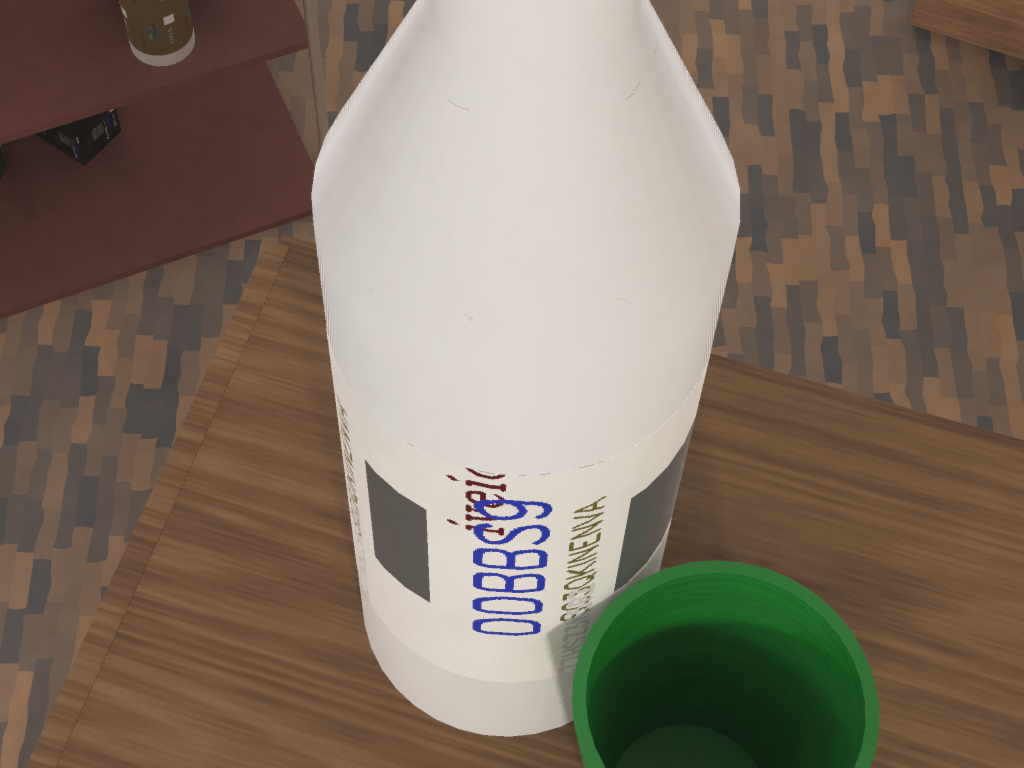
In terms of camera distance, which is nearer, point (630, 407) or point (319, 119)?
point (630, 407)

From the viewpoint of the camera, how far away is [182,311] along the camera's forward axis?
6.032 ft

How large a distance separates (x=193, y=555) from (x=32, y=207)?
147.7cm

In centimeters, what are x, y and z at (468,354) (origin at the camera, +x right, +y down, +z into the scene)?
(-0.7, -0.5, 30.0)

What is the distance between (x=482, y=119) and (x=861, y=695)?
0.582 feet

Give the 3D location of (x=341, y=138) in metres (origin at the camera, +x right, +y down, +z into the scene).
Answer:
(-0.029, -0.042, 0.308)

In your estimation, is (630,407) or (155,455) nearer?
(630,407)

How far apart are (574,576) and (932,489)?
161mm

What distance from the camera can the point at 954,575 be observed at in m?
0.49

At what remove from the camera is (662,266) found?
298 mm

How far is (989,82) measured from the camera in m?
2.01

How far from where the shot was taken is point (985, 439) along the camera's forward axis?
1.671 feet

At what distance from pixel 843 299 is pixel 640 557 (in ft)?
4.95

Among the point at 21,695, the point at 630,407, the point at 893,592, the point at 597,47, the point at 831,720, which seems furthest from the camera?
the point at 21,695

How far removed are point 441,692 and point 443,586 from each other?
0.07m

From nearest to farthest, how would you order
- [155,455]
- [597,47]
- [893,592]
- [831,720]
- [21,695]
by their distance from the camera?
[597,47] < [831,720] < [893,592] < [21,695] < [155,455]

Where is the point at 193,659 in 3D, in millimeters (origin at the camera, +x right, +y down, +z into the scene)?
(-83, 72, 472)

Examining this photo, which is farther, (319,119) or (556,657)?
(319,119)

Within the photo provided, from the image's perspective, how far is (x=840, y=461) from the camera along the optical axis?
50.5 centimetres

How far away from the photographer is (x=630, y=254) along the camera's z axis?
292mm

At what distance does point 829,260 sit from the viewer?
1887mm

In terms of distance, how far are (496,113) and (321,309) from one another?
25.9cm

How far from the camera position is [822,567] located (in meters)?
0.49
